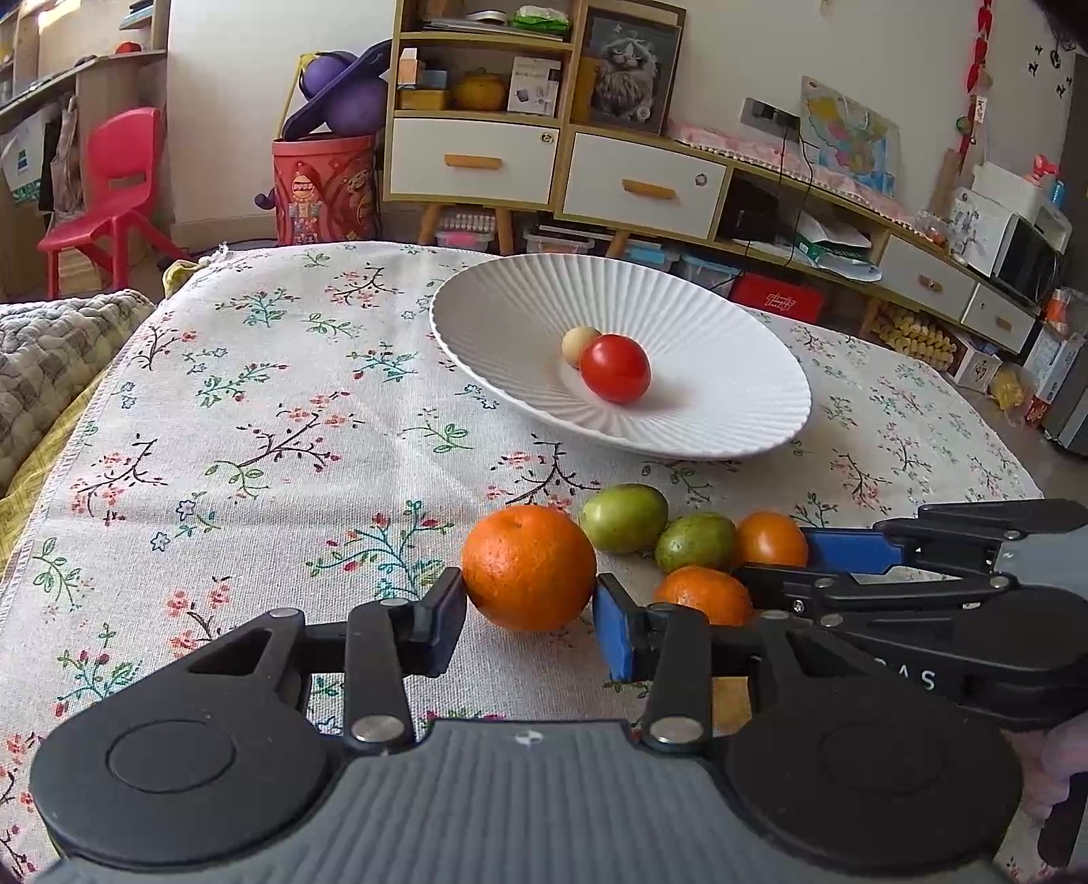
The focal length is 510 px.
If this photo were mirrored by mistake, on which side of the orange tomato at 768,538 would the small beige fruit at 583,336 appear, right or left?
Right.
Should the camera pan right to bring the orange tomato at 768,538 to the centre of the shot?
Yes.
